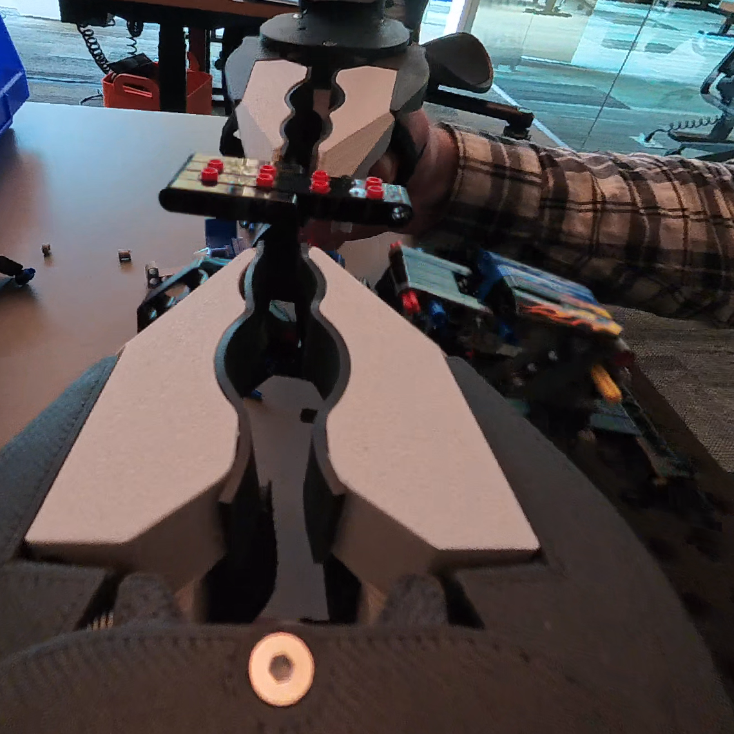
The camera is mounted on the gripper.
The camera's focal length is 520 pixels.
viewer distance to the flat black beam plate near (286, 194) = 136 millimetres.
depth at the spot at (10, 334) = 264 millimetres.
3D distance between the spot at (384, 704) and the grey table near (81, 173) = 469 millimetres.
